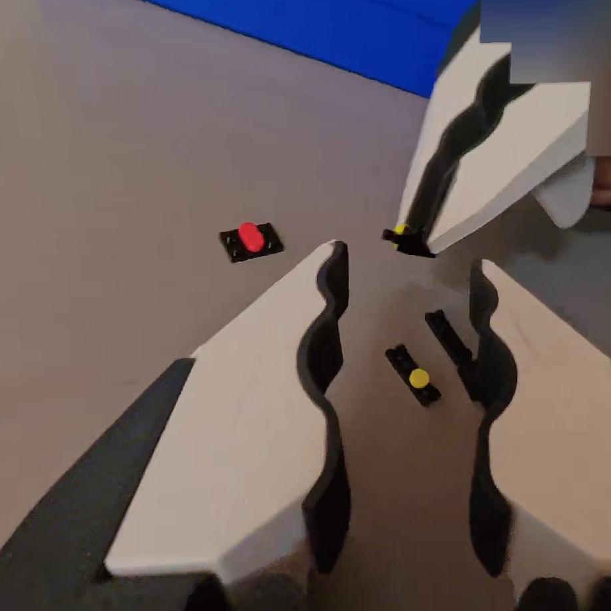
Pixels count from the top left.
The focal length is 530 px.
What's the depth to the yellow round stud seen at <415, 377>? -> From the lens, the yellow round stud seen at <415, 377> is about 0.213 metres away.
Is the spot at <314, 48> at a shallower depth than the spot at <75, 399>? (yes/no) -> no
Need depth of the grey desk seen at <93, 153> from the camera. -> Along the camera's viewing axis, the grey desk seen at <93, 153> is 0.275 metres out.
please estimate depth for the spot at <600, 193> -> The range from the camera to the spot at <600, 193> is 0.219 metres.
